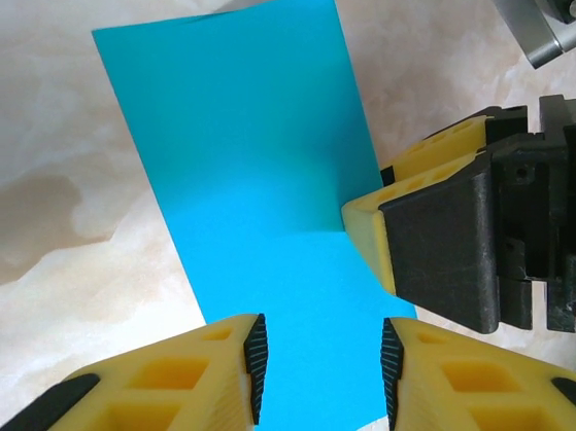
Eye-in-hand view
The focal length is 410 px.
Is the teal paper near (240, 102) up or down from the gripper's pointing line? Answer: Up
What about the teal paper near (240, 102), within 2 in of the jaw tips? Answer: No
